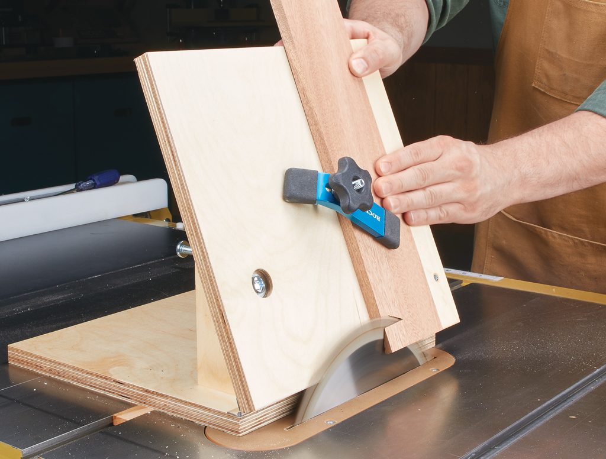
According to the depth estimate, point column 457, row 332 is 1275 mm from the camera.
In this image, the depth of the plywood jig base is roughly 1133 mm.
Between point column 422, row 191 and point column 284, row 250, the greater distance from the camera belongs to point column 422, row 191.
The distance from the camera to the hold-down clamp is 1071 mm.
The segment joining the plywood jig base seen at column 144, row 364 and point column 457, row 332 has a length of 396 mm.
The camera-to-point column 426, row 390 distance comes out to 1096 mm.
